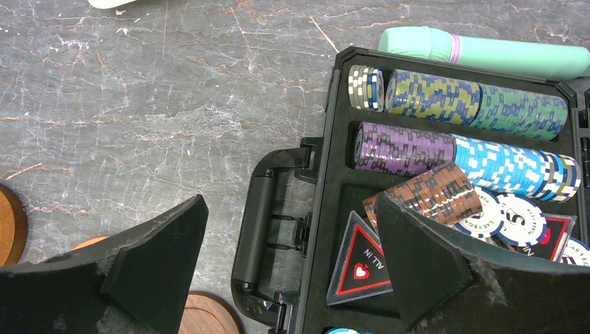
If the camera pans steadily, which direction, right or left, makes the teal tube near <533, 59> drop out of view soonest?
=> left
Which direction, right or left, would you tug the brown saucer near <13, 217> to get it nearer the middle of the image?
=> right
